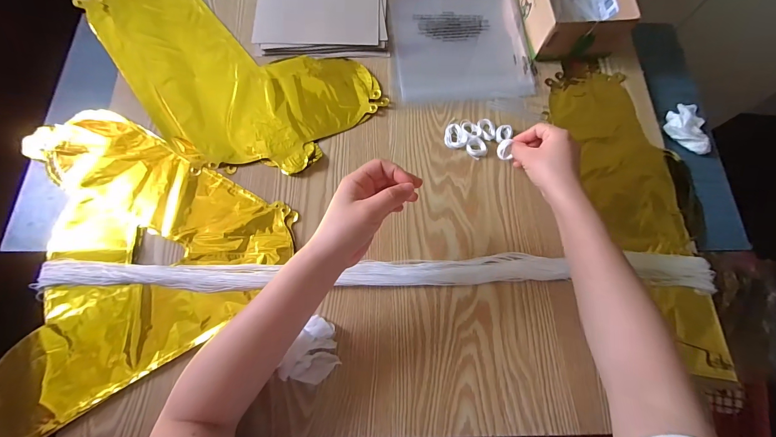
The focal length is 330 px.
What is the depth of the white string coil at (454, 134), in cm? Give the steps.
Edges: (455, 122), (455, 149)
Actual span ≈ 3.7 cm
Span in pixels = 149 - 122 = 27 px
Distance = focal length * actual span / span in pixels = 330 * 3.7 / 27 = 45.2 cm
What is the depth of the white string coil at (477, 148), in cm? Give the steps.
Edges: (476, 136), (476, 159)
Actual span ≈ 3.1 cm
Span in pixels = 159 - 136 = 23 px
Distance = focal length * actual span / span in pixels = 330 * 3.1 / 23 = 44.5 cm
